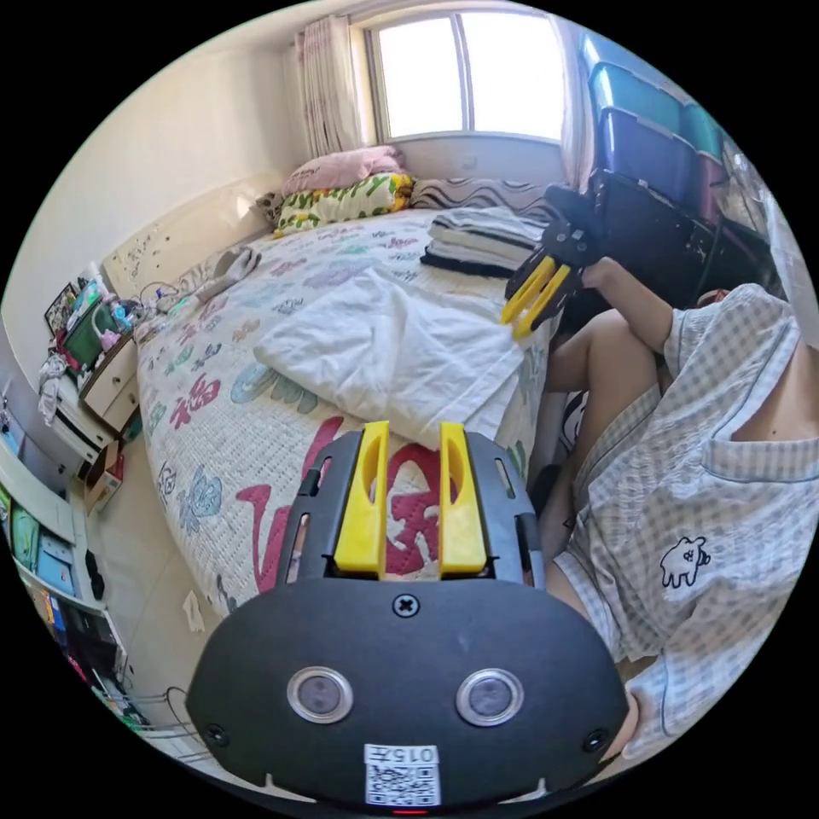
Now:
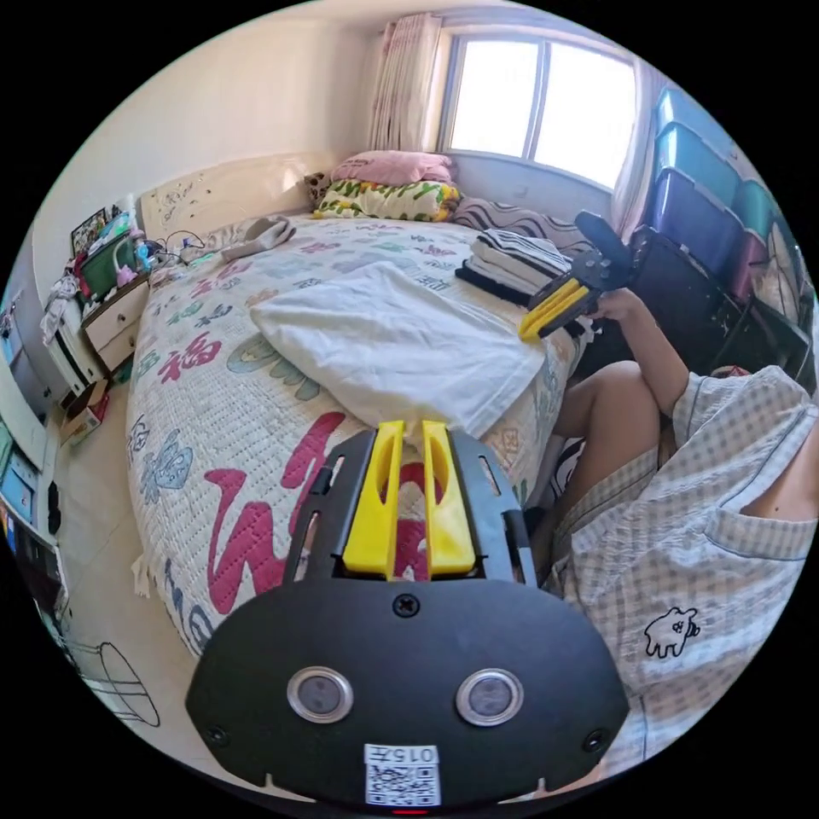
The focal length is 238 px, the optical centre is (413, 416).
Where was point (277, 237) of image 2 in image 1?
[245, 267]
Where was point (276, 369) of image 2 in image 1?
[275, 392]
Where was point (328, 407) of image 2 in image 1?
[329, 413]
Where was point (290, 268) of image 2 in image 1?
[265, 294]
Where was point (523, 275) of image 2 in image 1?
[484, 248]
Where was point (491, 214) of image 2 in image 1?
[447, 191]
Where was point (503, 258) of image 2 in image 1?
[462, 236]
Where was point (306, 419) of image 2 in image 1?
[311, 428]
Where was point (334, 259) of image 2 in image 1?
[304, 276]
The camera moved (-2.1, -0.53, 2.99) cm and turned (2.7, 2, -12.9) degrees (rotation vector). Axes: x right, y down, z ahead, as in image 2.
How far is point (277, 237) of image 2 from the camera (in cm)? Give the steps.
Match in image 1: (245, 267)
Lens distortion: too large to triangulate
Depth ≈ 72.0 cm
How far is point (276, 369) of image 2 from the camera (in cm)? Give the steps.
Match in image 1: (275, 392)
Lens distortion: too large to triangulate
Depth ≈ 29.6 cm
